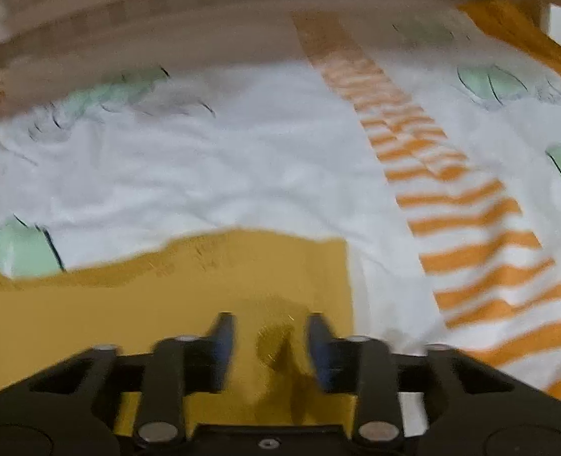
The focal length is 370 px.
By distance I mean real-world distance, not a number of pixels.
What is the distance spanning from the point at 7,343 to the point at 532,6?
113.0cm

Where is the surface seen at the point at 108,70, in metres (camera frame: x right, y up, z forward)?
(-0.365, 0.339, 0.688)

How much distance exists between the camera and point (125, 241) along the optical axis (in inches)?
10.06

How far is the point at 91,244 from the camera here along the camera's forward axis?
256 millimetres

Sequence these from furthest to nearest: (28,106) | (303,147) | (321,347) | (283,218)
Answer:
(28,106) → (303,147) → (283,218) → (321,347)

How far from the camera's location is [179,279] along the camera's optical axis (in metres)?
0.217

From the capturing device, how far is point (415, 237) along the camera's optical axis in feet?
0.779

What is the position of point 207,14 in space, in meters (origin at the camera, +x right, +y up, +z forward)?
(-0.167, 0.505, 0.768)

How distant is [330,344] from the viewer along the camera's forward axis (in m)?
0.099

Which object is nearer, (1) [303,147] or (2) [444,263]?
(2) [444,263]

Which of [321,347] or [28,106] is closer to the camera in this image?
[321,347]

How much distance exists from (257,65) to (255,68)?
0.023 meters

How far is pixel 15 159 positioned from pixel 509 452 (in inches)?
23.38

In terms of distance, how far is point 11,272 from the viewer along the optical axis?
247mm

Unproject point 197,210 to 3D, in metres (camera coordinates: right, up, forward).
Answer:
(-0.062, 0.013, 0.277)

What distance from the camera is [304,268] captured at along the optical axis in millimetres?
214

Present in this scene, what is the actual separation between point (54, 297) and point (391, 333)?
21.2 cm

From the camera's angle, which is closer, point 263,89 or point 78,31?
point 263,89

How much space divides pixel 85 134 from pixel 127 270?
312mm

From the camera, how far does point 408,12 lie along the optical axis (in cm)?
72.0

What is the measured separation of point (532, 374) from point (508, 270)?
0.236 feet

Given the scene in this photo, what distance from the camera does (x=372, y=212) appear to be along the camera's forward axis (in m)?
0.258

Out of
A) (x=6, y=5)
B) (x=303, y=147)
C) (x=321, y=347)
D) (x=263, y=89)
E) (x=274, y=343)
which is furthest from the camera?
(x=6, y=5)
